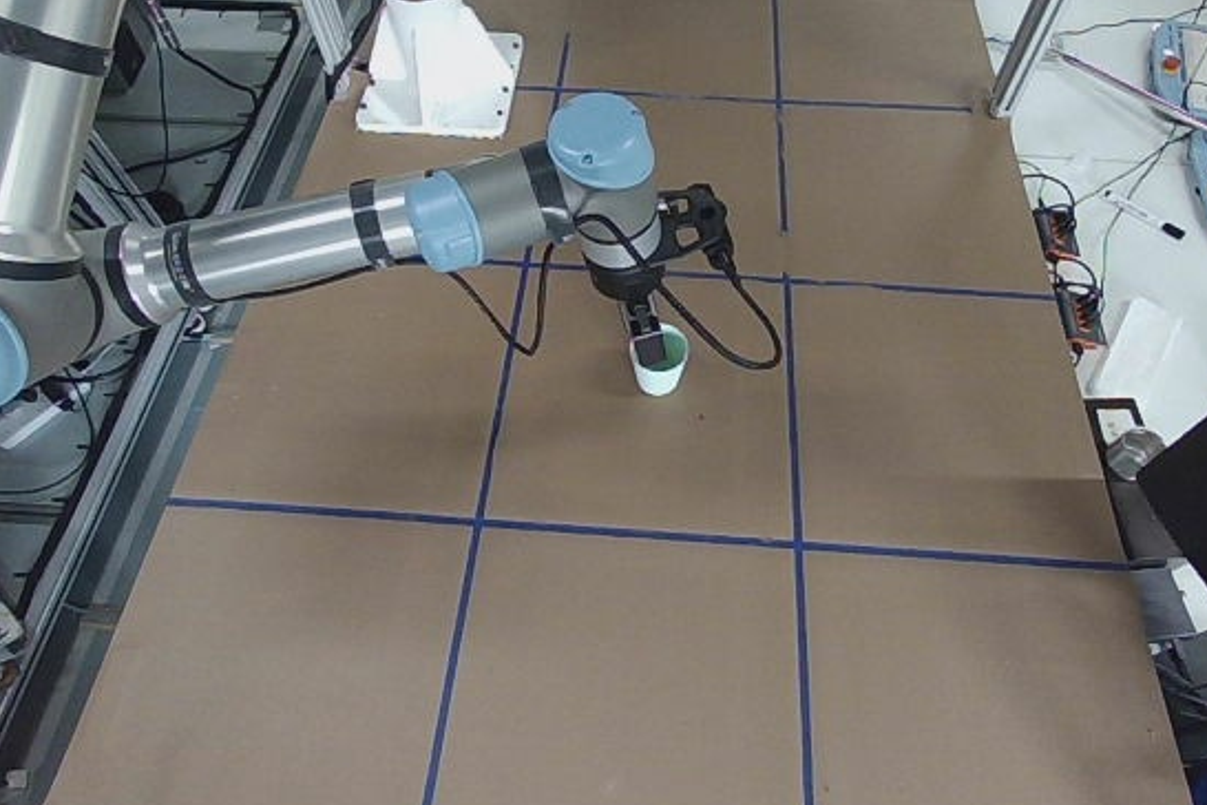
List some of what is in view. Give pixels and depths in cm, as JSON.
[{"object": "white mounting column", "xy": [429, 65], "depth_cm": 136.0}, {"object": "steel tumbler cup", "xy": [1130, 452], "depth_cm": 108.8}]
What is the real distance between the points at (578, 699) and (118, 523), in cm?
148.4
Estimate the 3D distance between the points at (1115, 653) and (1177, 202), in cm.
89.7
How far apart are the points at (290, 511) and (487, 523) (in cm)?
25.0
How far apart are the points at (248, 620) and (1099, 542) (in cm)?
103.1
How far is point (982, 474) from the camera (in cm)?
106.1
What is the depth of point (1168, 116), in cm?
158.0
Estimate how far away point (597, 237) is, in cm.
67.9
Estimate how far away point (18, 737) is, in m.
1.616
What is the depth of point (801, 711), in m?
0.904
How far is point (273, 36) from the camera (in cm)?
268.6
